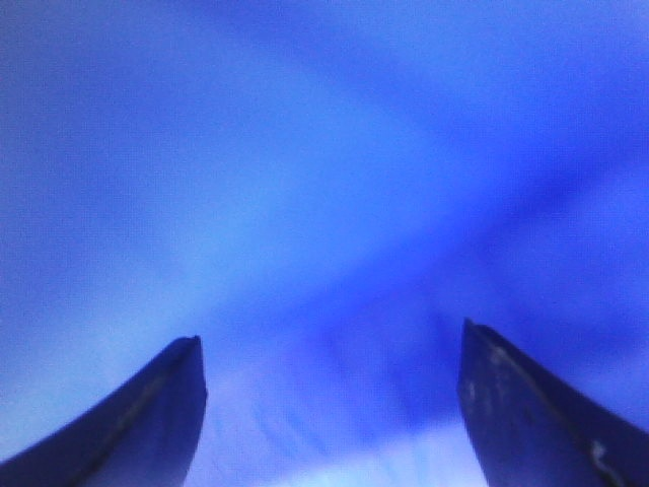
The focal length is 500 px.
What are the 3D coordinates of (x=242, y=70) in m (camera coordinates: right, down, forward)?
(-0.012, -0.024, 0.074)

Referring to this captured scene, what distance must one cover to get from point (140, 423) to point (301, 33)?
0.214ft

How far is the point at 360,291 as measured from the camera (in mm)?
157

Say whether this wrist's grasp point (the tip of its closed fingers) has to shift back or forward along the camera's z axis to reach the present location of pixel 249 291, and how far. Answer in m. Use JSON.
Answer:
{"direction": "forward", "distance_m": 0.019}

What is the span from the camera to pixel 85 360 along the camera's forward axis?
146 mm

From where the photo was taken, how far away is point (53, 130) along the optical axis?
0.254 ft

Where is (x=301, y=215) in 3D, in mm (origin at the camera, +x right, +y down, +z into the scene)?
(-4, -4, 109)

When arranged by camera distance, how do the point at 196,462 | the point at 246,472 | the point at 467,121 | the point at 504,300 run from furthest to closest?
the point at 196,462 → the point at 246,472 → the point at 504,300 → the point at 467,121

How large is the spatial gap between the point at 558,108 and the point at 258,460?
0.172 metres

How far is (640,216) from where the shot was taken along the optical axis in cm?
11.9

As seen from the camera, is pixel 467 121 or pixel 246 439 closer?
pixel 467 121

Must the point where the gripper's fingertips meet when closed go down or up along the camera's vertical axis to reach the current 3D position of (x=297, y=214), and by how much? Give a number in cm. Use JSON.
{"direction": "up", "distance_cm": 3.6}

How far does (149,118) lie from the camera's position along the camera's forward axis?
78mm

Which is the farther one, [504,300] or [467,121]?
[504,300]

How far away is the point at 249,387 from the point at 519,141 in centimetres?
15.3

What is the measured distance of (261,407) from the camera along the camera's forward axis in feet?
0.672

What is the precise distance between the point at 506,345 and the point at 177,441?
0.222 ft

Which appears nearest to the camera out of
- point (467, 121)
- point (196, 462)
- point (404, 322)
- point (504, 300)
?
point (467, 121)

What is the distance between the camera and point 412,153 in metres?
0.100

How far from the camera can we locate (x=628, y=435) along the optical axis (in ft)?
0.232

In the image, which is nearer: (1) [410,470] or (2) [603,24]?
(2) [603,24]

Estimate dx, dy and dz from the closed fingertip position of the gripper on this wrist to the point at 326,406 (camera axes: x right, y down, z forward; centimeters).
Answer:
(-0.1, 3.1, 6.5)

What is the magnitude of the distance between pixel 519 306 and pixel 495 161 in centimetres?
4.8

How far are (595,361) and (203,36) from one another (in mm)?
116

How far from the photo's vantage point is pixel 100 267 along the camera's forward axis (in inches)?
4.23

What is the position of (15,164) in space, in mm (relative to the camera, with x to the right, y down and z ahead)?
(-50, -11, 82)

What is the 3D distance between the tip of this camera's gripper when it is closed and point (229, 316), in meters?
0.043
